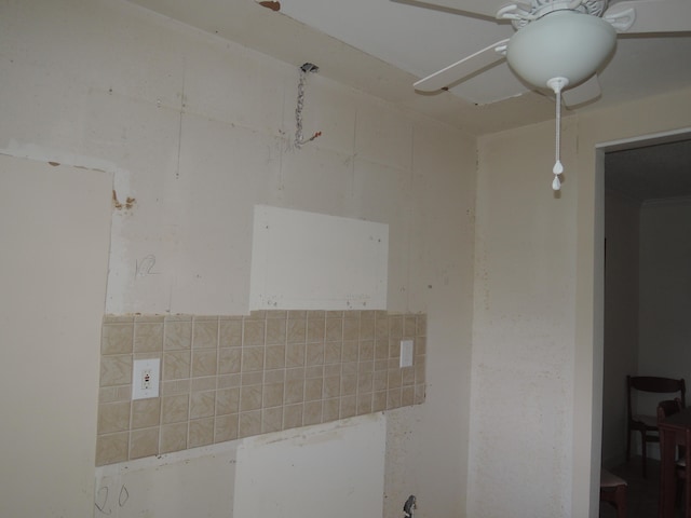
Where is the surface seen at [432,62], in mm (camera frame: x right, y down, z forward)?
(330, -749, 1688)

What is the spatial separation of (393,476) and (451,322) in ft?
2.64

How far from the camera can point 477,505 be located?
2.36m

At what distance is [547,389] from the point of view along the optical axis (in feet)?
7.09

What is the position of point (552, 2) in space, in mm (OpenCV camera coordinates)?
(462, -573, 993)

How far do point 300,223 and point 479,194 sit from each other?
1203 mm

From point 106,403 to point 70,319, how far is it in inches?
10.7

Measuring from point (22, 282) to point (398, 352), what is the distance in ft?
4.83

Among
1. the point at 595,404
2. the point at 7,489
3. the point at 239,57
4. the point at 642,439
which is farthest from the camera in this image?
the point at 642,439

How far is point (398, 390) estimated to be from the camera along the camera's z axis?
81.4 inches

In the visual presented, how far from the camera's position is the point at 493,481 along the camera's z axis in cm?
230

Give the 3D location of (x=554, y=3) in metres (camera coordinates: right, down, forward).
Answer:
(0.47, -0.57, 0.99)

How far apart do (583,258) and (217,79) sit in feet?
5.80

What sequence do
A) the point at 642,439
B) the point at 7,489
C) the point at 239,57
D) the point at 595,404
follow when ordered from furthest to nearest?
the point at 642,439, the point at 595,404, the point at 239,57, the point at 7,489

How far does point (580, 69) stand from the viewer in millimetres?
977

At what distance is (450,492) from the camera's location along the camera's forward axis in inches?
90.8

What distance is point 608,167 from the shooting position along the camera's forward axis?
3328 mm

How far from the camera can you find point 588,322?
2.05 m

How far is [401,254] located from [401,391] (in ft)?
2.10

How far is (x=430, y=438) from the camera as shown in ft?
7.24

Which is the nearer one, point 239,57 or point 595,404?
point 239,57

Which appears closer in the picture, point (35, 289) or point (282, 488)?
point (35, 289)

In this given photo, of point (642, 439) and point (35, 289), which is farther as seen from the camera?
point (642, 439)
